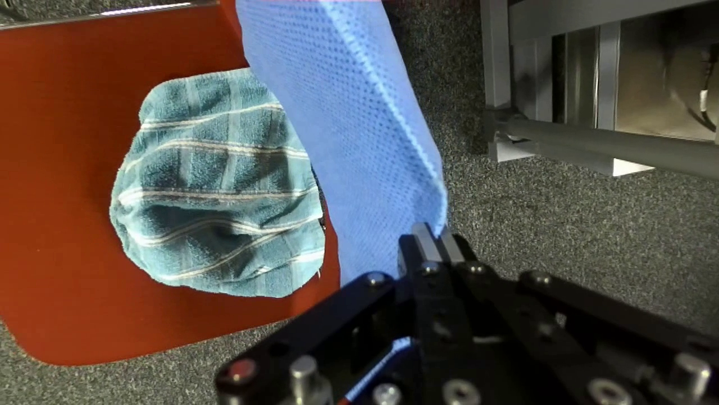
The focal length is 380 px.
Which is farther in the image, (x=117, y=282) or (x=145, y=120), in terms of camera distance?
(x=117, y=282)

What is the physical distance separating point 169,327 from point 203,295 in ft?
0.219

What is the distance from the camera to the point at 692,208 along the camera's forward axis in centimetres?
113.6

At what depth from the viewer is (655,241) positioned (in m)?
1.151

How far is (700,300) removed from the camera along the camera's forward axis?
4.054ft

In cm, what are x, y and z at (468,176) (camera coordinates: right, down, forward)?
(30.2, -6.8, 101.6)

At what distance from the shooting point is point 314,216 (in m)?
0.536

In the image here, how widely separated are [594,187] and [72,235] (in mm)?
1187

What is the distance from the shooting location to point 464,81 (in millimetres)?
946

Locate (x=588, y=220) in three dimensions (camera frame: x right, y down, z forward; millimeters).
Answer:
(673, 52, 1102)

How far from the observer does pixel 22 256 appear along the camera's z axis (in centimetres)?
49.3

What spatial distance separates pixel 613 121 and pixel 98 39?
2.584 feet

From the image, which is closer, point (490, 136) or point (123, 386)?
point (490, 136)

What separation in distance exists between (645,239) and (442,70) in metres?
0.811

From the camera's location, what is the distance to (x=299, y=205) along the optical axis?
1.732 ft

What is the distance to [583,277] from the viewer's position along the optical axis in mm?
1154

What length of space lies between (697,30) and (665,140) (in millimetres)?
278

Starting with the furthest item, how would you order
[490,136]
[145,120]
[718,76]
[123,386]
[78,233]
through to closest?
[123,386]
[490,136]
[718,76]
[78,233]
[145,120]

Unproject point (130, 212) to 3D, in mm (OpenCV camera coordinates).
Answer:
(-230, 11, 395)

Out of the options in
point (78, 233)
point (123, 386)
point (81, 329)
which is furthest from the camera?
point (123, 386)

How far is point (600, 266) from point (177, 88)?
121.8 centimetres

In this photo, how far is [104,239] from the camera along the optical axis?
1.637 feet
